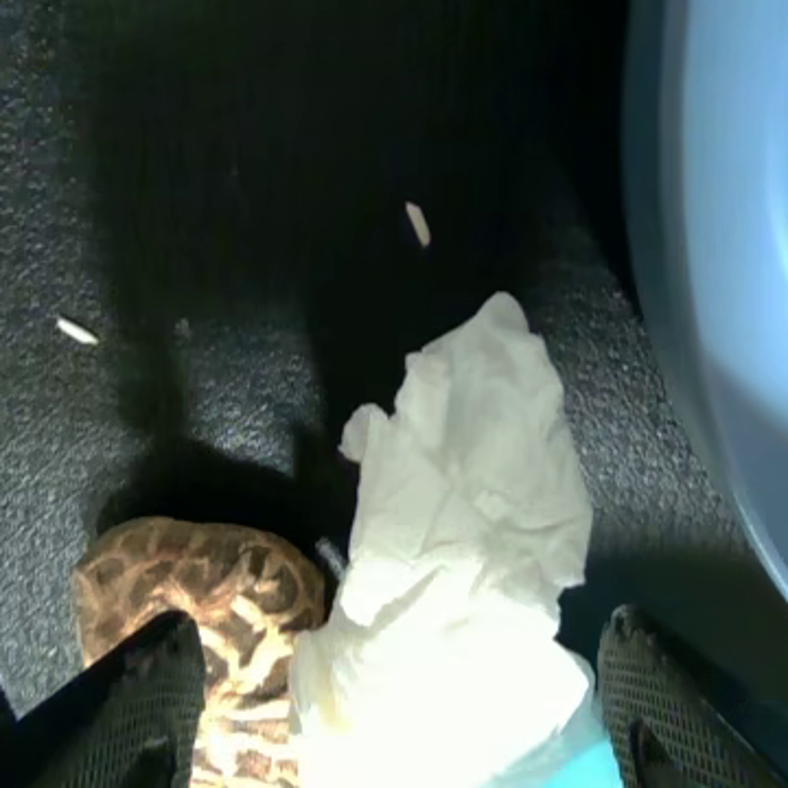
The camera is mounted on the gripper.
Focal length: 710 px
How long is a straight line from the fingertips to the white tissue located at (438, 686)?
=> 0.3in
